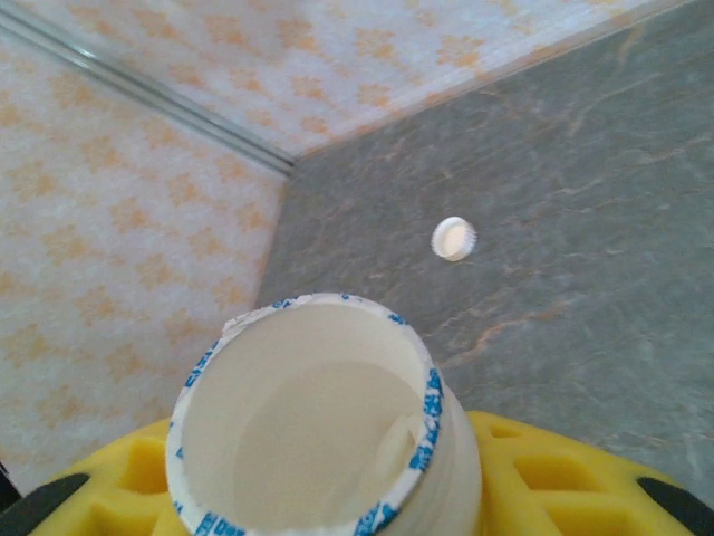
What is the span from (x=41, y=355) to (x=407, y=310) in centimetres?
50.8

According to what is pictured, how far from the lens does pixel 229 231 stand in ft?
2.50

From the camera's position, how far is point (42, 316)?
591 millimetres

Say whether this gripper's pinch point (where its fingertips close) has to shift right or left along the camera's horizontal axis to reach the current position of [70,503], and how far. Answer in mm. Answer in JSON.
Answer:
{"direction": "left", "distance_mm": 38}

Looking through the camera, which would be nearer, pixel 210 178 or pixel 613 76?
pixel 613 76

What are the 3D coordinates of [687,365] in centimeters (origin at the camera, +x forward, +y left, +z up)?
(26.3, -19.9, -6.2)

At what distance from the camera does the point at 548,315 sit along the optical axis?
34.0 cm

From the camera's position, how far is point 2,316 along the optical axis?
56.4 cm

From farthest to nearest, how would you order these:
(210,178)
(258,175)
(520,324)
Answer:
(258,175), (210,178), (520,324)

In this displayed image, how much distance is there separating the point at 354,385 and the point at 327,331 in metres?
0.01

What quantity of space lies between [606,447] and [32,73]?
30.85 inches

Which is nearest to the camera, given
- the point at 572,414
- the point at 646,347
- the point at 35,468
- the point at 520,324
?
the point at 646,347

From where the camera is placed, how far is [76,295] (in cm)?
61.7

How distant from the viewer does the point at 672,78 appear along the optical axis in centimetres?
32.4

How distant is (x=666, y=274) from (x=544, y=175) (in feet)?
0.44

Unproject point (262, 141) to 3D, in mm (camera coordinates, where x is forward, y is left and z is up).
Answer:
(773, 175, 218)

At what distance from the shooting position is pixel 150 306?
678 mm

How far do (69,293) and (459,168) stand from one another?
556 mm

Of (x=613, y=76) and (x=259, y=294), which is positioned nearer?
(x=613, y=76)

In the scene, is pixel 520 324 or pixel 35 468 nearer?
pixel 520 324

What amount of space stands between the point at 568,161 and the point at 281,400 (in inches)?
14.42

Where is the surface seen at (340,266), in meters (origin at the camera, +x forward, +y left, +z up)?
(0.574, 0.027, -0.003)

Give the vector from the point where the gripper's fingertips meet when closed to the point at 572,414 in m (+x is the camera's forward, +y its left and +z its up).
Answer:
(0.210, -0.148, -0.070)

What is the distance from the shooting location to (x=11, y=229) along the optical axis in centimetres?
57.3

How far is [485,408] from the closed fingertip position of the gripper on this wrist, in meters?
0.29

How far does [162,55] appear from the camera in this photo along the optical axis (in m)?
0.61

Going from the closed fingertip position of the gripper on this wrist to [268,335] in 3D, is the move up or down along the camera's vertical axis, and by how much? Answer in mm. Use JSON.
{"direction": "up", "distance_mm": 24}
